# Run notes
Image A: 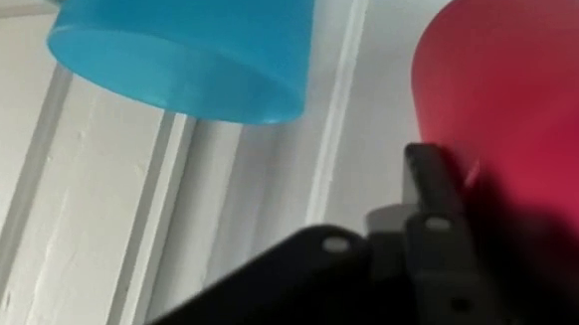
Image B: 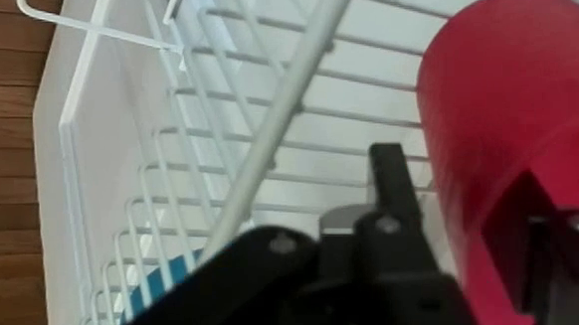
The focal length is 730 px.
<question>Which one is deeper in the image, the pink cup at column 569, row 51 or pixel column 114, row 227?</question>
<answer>pixel column 114, row 227</answer>
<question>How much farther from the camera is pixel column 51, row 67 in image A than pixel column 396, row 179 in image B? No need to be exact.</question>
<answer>25 cm</answer>
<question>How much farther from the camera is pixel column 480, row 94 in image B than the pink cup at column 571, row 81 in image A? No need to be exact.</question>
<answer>3 cm</answer>
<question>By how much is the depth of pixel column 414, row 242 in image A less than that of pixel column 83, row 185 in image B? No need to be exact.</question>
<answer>64 cm</answer>
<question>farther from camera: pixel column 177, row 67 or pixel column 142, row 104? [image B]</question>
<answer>pixel column 142, row 104</answer>
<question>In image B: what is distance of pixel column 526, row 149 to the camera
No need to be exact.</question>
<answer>approx. 14 cm</answer>
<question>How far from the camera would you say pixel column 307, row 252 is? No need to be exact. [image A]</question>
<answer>approx. 12 cm</answer>
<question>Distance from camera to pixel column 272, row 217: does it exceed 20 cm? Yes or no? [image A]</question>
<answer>yes</answer>
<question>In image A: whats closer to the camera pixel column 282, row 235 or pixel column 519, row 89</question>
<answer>pixel column 519, row 89</answer>
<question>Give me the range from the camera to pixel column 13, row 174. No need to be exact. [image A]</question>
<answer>approx. 39 cm</answer>
